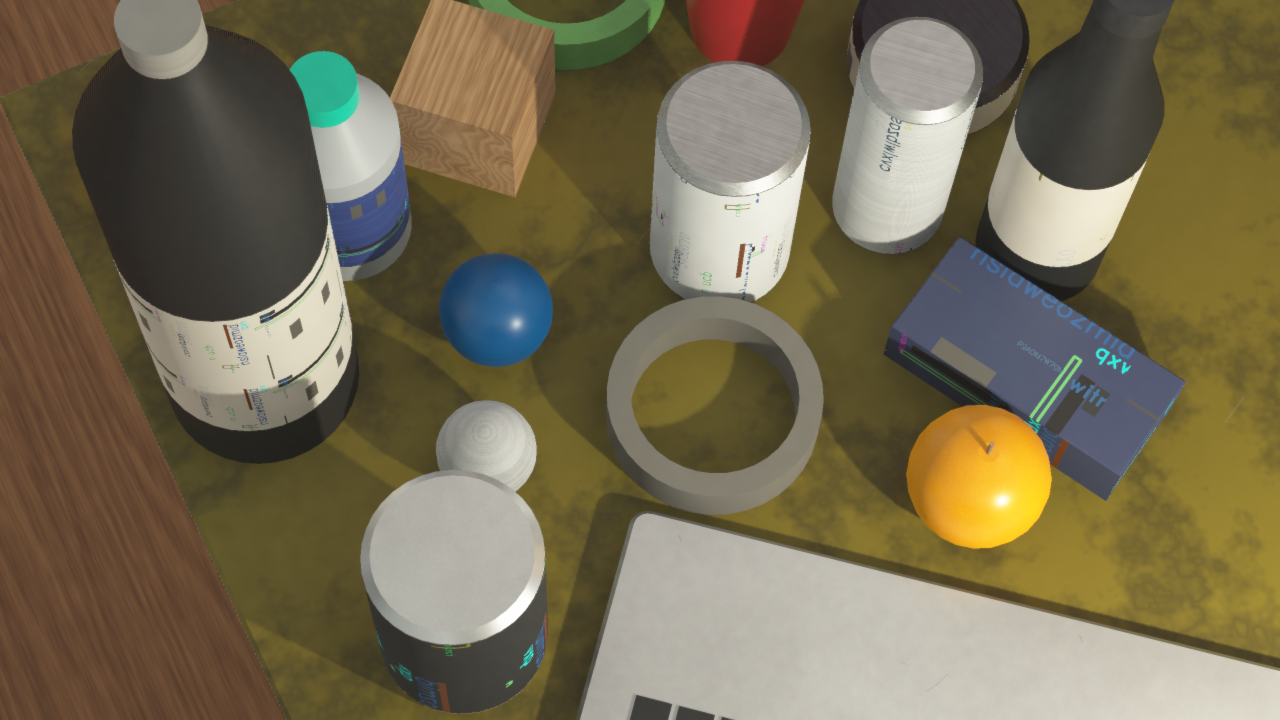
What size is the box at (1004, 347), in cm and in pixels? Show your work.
Actual span: about 12.2 cm
Opposite edges: (918, 291), (1146, 441)
Span in pixels = sqrt((1146 - 918)^2 + (441 - 291)^2) = 273 px
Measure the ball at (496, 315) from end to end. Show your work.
Actual span: about 5.1 cm
Opposite edges: (496, 253), (496, 366)
Span in pixels = 366 - 253 = 113 px
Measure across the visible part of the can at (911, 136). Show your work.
Actual span: about 5.1 cm
Opposite edges: (847, 123), (962, 147)
Span in pixels = sqrt((962 - 847)^2 + (147 - 123)^2) = 117 px
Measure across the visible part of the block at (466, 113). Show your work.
Actual span: about 8.1 cm
Opposite edges: (448, 176), (497, 13)
Span in pixels = sqrt((497 - 448)^2 + (176 - 13)^2) = 170 px
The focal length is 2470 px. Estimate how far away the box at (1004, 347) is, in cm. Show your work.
Distance from the camera = focal length * actual span / span in pixels = 2470 * 12.2 / 273 = 110.4 cm
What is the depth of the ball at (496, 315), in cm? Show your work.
Distance from the camera = focal length * actual span / span in pixels = 2470 * 5.1 / 113 = 111.5 cm
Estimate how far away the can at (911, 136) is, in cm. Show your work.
Distance from the camera = focal length * actual span / span in pixels = 2470 * 5.1 / 117 = 107.7 cm
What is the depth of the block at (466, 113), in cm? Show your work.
Distance from the camera = focal length * actual span / span in pixels = 2470 * 8.1 / 170 = 117.7 cm
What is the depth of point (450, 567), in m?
0.985
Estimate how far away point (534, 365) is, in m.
1.141
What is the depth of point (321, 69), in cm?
104.8
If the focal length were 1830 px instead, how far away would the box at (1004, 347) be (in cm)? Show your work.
Distance from the camera = focal length * actual span / span in pixels = 1830 * 12.2 / 273 = 81.8 cm
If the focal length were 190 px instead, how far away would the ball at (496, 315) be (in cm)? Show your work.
Distance from the camera = focal length * actual span / span in pixels = 190 * 5.1 / 113 = 8.6 cm
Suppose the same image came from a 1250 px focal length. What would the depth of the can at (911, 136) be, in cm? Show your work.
Distance from the camera = focal length * actual span / span in pixels = 1250 * 5.1 / 117 = 54.5 cm
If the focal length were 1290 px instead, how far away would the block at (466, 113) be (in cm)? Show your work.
Distance from the camera = focal length * actual span / span in pixels = 1290 * 8.1 / 170 = 61.5 cm
